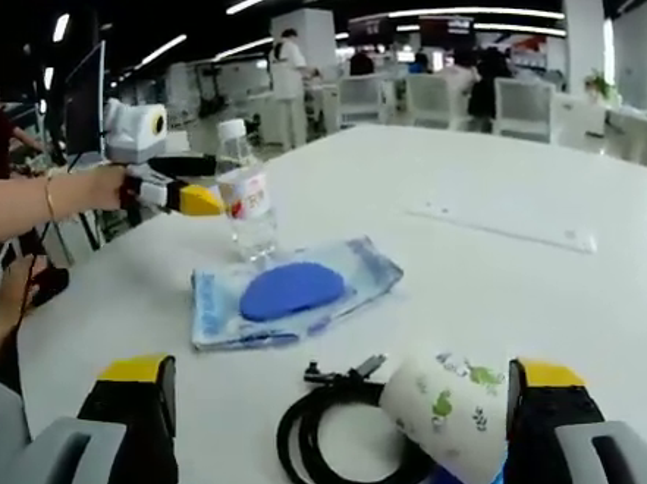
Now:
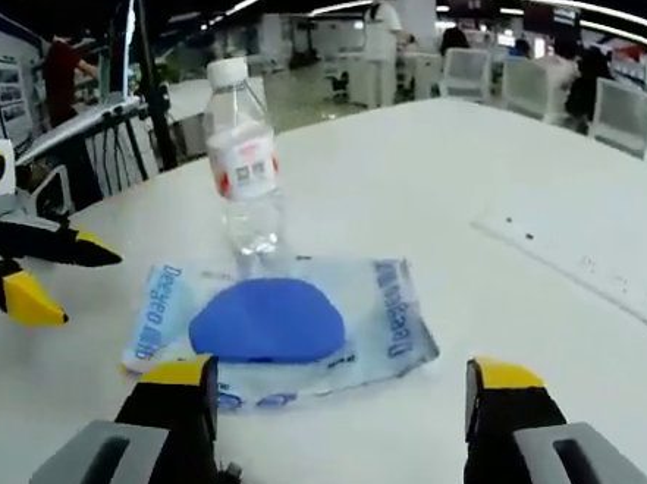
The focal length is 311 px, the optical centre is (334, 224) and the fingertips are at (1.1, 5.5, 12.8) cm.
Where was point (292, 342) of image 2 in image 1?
[316, 293]
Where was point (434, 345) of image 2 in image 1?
[399, 269]
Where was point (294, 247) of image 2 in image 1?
[285, 248]
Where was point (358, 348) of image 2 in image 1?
[356, 286]
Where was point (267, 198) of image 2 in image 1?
[265, 216]
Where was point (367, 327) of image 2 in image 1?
[357, 275]
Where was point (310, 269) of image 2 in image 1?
[306, 255]
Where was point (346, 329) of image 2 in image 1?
[345, 279]
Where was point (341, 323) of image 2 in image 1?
[340, 277]
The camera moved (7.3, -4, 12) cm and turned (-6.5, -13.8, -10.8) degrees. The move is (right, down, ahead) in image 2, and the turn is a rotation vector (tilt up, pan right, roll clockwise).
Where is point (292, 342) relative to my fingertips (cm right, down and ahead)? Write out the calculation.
Match in image 1: (316, 293)
Lens distortion: small
Corrected for the turn = (316, 293) rotated by (6.5, 13.8, 10.8) degrees = (382, 260)
Disparity in x = 382 - 292 = 90 px
Pixels from centre = 382 - 334 = 48 px
Depth = (focal length × move right - pixels from centre × move ahead) / disparity = (311 × 7.3 - 48 × 12) / 90 = (2270.3 - 576) / 90 = 1694.3 / 90 = 18.8 cm
Right of the camera ≈ -2.7 cm
Down from the camera ≈ 7.5 cm
From the fingertips = (right, down, depth) - fingertips = (-2.7, 7.5, 18.8) - (1.1, 5.5, 12.8) = (-3.8, 2.0, 6.0) cm
Between the fingers? no
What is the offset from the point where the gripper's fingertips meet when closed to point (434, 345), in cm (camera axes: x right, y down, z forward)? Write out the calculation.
Match in image 1: (399, 269)
Lens distortion: too large to triangulate
Depth ≈ 16.3 cm
Right of the camera ≈ 5.7 cm
Down from the camera ≈ 7.0 cm
From the fingertips = (right, down, depth) - fingertips = (5.7, 7.0, 16.3) - (1.1, 5.5, 12.8) = (4.6, 1.5, 3.5) cm
Between the fingers? no
